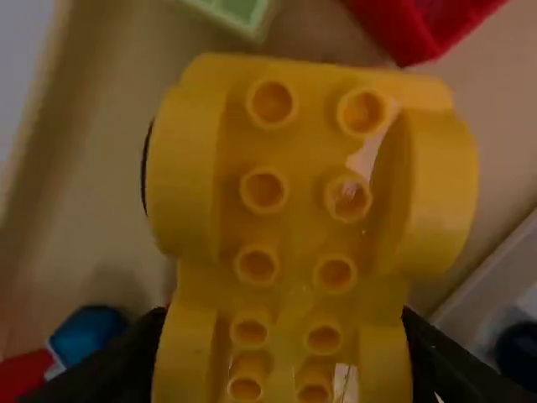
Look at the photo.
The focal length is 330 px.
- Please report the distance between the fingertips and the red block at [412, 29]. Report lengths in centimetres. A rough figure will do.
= 8
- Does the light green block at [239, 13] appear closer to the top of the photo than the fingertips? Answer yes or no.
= yes
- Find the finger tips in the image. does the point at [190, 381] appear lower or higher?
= lower
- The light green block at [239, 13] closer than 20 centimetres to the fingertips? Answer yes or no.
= yes
